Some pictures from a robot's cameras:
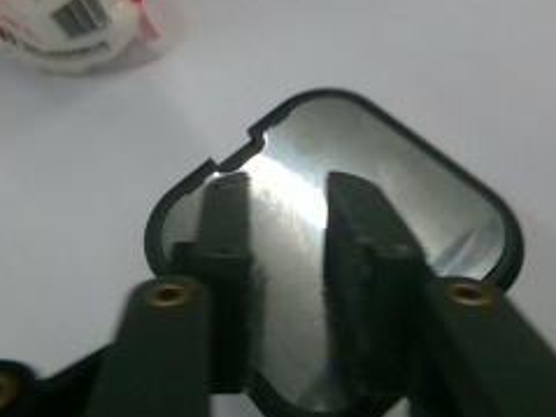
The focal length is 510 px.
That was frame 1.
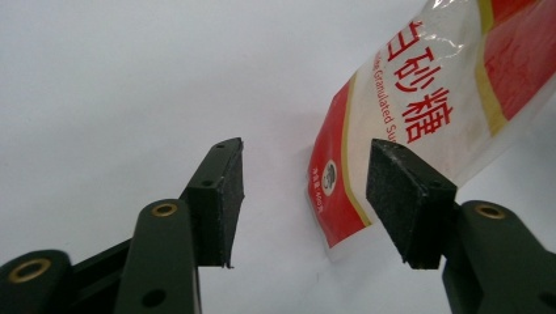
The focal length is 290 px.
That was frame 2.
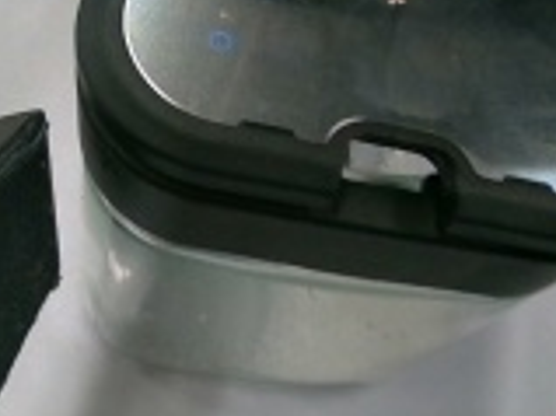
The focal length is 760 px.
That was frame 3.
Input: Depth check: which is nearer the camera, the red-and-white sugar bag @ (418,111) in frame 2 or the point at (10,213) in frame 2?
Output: Should be the red-and-white sugar bag @ (418,111) in frame 2.
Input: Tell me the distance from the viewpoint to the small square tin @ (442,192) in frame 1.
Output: Depth: 128 mm.
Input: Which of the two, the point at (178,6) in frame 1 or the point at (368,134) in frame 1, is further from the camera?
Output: The point at (178,6) in frame 1 sits farther back.
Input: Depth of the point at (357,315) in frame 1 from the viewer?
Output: Roughly 84 mm.
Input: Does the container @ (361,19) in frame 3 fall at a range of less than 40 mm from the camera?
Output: no
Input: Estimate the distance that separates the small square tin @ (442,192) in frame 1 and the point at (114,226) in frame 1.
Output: They're about 157 mm apart.
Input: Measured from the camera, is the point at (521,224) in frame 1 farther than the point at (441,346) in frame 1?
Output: yes
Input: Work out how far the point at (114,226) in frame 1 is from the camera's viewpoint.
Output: Estimated at 232 mm.
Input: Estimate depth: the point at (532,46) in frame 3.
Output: Close to 95 mm.
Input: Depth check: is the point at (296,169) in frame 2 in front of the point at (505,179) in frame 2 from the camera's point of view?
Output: yes
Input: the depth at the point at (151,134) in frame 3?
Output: Roughly 80 mm from the viewpoint.
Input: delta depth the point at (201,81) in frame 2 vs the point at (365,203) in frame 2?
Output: The gap is 103 mm.
